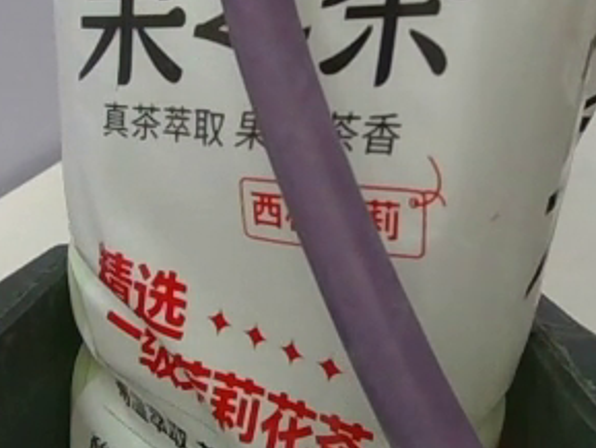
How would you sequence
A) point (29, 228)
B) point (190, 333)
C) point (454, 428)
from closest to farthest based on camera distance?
point (454, 428) < point (190, 333) < point (29, 228)

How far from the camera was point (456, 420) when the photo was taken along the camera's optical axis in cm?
8.3

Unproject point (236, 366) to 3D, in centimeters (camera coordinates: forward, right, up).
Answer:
(10.3, -0.7, -1.6)

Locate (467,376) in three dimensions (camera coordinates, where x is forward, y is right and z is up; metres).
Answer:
(0.098, 0.018, -0.016)

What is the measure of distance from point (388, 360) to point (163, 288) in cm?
3.3

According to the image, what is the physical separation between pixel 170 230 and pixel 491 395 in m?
0.041

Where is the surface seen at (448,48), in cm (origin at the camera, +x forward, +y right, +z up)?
(8.3, 1.4, 1.7)

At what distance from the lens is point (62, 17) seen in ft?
0.340

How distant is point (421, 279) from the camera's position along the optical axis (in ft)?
0.297

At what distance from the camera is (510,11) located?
0.081m

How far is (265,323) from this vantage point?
0.100 metres

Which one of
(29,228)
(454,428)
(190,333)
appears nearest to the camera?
(454,428)

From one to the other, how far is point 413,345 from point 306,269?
1.7 cm

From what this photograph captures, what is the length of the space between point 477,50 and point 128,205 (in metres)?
0.045

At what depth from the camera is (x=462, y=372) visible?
9.8 centimetres

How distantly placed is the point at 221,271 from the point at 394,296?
0.024 meters

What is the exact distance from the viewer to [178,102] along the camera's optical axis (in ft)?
0.319

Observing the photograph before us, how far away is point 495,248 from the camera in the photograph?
3.57 inches

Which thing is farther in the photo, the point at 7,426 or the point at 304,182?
the point at 7,426

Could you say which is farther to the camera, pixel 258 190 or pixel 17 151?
pixel 17 151

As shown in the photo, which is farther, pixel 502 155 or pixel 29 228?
pixel 29 228

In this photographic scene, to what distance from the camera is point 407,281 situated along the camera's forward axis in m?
0.091
